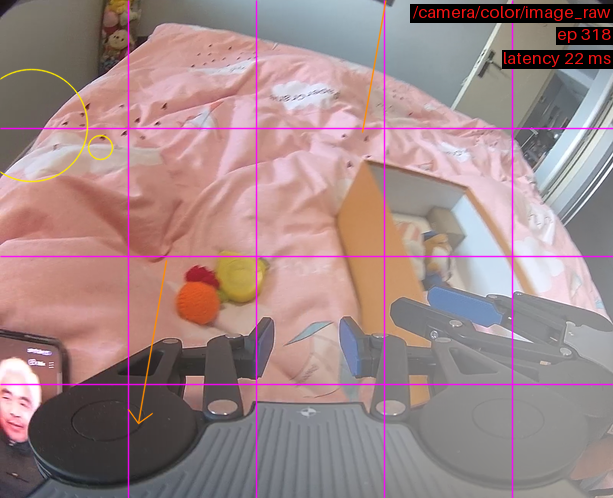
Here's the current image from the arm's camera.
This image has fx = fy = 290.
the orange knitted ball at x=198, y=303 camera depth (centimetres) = 25.0
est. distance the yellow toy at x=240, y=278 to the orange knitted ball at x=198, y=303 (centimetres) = 5.9
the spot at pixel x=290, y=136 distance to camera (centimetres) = 48.0
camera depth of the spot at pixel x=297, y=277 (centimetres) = 32.5
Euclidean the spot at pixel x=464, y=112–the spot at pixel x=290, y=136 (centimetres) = 199.0
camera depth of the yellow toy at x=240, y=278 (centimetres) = 29.6
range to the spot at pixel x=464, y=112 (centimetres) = 176.0
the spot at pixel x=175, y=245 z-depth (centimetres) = 30.9
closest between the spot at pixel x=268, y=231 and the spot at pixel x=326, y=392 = spot at pixel x=326, y=392
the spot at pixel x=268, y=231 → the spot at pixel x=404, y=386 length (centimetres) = 29.8
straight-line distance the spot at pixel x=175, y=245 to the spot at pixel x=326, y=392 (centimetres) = 23.4
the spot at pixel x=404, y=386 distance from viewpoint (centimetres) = 6.9
